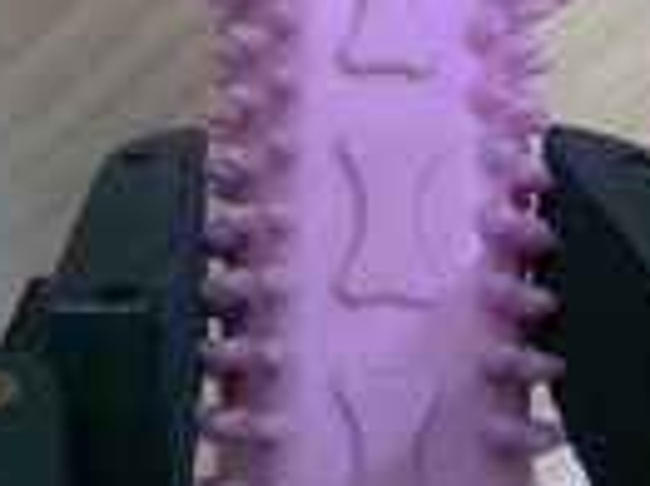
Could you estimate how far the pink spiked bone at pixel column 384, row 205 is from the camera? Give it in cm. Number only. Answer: 9.2
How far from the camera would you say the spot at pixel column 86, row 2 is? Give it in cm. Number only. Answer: 19.9
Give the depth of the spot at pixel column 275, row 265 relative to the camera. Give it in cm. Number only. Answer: 9.0
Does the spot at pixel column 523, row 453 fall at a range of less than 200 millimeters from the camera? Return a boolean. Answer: true
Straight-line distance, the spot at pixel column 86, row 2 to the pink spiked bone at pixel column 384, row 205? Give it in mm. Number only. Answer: 125
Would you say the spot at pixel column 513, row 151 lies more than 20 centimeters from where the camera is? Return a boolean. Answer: false
